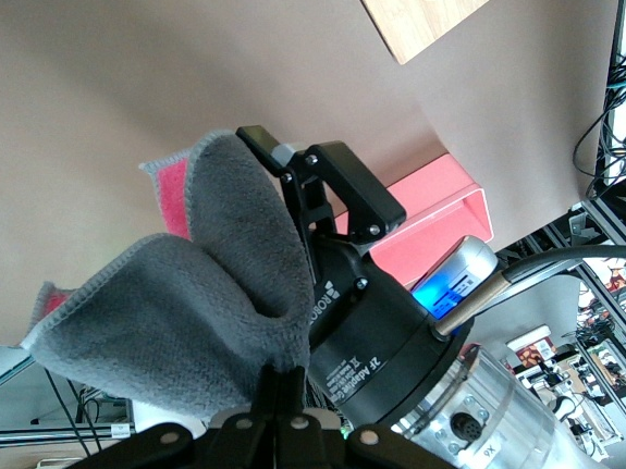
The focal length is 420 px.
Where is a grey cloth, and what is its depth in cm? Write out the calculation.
Pixel: (175, 329)
Opposite edges: (124, 396), (288, 214)
Apparent span = √((288 - 124)² + (396 - 214)²) = 245 px
Actual span ≈ 9.8 cm
Distance from the camera = focal length · actual span / apparent span = 420 · 9.8 / 245 = 16.8 cm
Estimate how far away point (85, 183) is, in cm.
56.5
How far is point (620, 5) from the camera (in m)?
0.63
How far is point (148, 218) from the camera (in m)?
0.66
